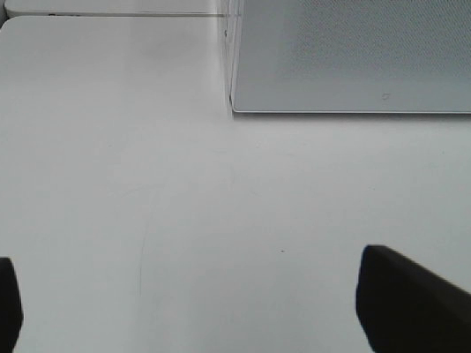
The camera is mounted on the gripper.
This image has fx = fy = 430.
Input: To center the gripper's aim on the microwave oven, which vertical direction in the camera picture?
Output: up
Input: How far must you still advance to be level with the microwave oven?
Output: 15.4 inches
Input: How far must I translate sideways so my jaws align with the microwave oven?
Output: 8.5 inches right
